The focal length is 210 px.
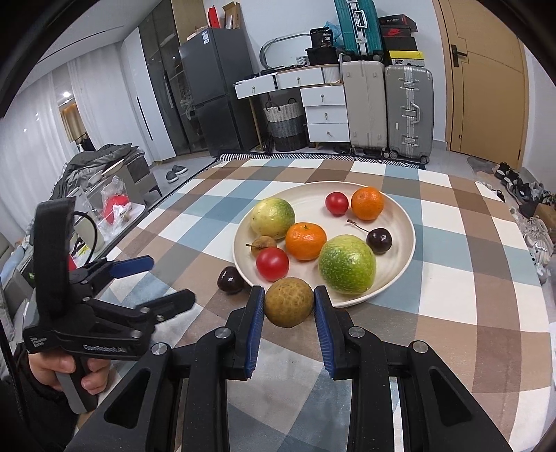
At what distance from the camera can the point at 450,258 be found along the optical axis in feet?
0.677

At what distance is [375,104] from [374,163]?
1674 millimetres

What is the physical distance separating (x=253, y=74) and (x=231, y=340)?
252.4cm

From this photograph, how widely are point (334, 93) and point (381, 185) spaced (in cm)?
182.8

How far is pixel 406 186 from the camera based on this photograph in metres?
0.340

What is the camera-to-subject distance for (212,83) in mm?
1937

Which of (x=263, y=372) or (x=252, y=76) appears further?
(x=252, y=76)

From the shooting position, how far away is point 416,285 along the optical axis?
0.194m

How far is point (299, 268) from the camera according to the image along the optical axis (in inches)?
9.46

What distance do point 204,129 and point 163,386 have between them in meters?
3.187

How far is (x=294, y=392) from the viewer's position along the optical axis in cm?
14.2

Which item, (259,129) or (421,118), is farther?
(259,129)

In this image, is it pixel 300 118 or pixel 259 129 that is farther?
pixel 259 129

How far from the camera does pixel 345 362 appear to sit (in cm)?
6.5

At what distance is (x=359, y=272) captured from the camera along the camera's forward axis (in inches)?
6.67

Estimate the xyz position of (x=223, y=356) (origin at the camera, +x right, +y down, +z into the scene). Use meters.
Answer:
(-0.024, 0.043, 0.069)

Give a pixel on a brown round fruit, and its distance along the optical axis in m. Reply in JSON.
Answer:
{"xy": [289, 301], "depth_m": 0.113}

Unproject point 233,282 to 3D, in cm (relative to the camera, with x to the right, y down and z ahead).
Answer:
(-5.8, 4.5, 22.0)
